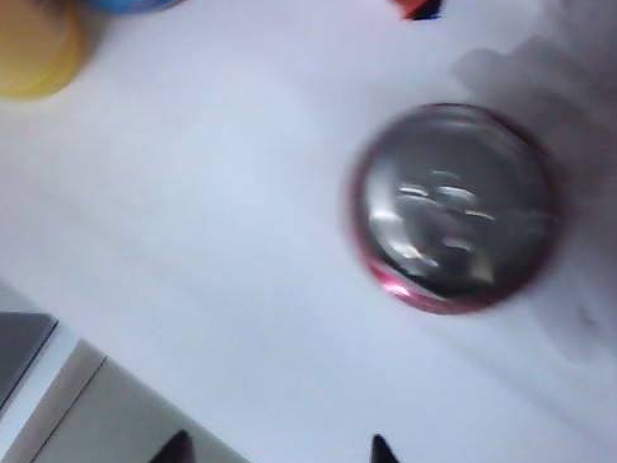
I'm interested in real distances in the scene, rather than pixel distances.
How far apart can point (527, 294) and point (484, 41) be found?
0.415 ft

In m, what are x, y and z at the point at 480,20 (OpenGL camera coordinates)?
(0.086, 0.106, -0.287)

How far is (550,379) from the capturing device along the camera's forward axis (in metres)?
0.265

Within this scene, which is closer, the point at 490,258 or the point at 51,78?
the point at 490,258

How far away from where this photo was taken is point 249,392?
268 millimetres

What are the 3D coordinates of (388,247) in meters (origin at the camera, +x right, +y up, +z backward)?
(0.022, -0.004, -0.160)

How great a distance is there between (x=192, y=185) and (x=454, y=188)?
0.156 meters

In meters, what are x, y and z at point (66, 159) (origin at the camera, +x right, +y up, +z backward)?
(-0.116, 0.035, -0.284)

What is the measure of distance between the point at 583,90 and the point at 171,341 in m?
0.225

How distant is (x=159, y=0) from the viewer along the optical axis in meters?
0.275

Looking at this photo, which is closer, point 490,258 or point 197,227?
point 490,258

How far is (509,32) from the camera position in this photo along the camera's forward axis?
28.4cm

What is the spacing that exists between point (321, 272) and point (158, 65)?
13.0 centimetres

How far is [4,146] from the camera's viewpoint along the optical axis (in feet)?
0.937

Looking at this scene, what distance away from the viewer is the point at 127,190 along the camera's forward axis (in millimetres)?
282

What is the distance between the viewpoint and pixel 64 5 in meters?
0.259

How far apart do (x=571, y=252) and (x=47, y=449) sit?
2.271ft

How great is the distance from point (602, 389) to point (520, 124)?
0.129 meters

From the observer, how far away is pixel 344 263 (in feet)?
0.899

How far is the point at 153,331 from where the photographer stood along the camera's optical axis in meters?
0.273

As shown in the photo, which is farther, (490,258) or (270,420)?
(270,420)
